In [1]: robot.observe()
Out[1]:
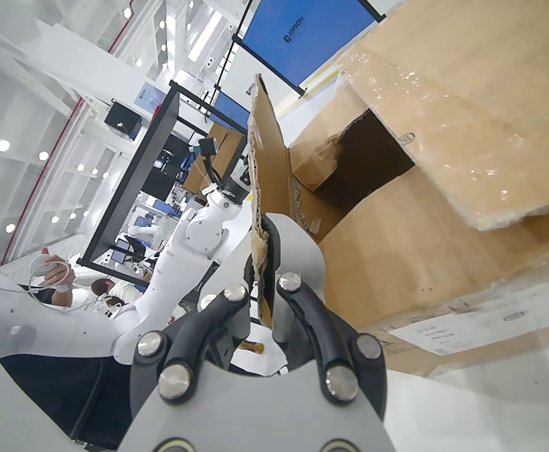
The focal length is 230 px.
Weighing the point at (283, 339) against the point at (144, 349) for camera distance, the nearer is the point at (144, 349).
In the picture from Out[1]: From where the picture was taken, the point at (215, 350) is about 2.9 inches away.
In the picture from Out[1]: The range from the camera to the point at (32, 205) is 151.4 inches.
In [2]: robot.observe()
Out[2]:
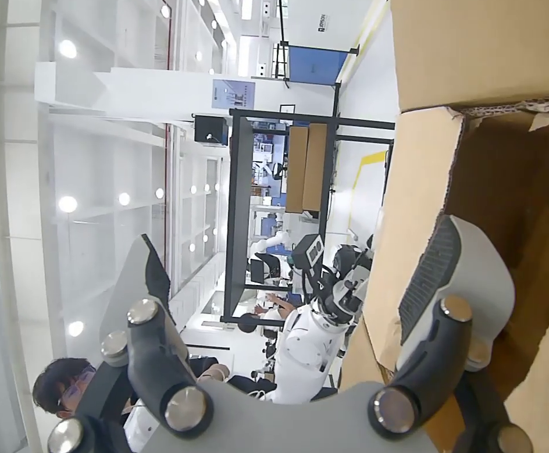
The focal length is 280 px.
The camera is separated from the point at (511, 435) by 2.4 inches.
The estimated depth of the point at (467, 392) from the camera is 3.0 inches.
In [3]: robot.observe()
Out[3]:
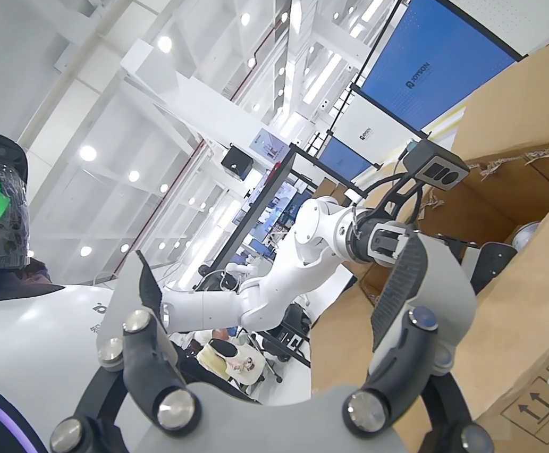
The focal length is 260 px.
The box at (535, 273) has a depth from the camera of 6.7 inches.
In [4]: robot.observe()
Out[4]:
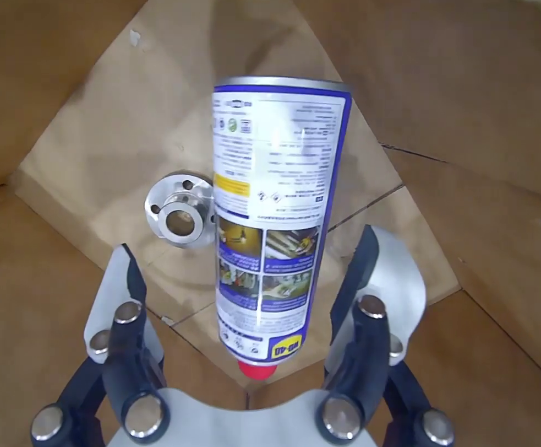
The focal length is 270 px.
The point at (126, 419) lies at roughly 2.1 inches from the camera.
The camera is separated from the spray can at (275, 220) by 4.8 inches.
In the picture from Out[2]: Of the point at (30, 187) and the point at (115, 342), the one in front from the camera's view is the point at (115, 342).
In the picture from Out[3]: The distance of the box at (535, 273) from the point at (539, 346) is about 2.1 inches.
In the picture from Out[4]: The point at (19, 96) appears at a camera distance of 4.6 inches.
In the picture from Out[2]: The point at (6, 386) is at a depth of 122.8 inches.
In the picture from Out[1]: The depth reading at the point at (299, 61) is 99.4 inches.
